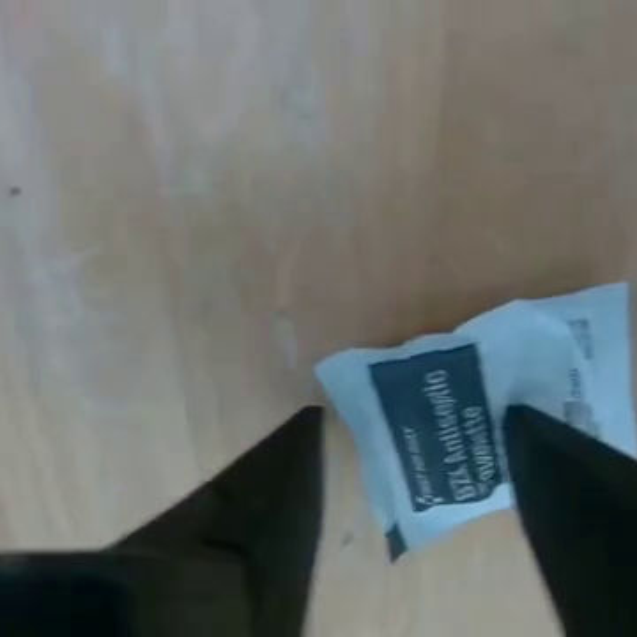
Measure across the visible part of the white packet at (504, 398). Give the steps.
Physical size ~ 4.4 cm
Edges: (360, 458), (586, 365)
Size in the image = sqrt((586 - 360)**2 + (458 - 365)**2) = 244 px
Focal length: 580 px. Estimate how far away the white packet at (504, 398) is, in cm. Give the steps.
Distance = focal length * physical size / size in the image = 580 * 4.4 / 244 = 10.5 cm
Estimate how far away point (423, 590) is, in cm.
12.4
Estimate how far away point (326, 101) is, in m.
0.09
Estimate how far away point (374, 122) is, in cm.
8.6
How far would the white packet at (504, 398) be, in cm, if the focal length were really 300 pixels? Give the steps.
Distance = focal length * physical size / size in the image = 300 * 4.4 / 244 = 5.4 cm
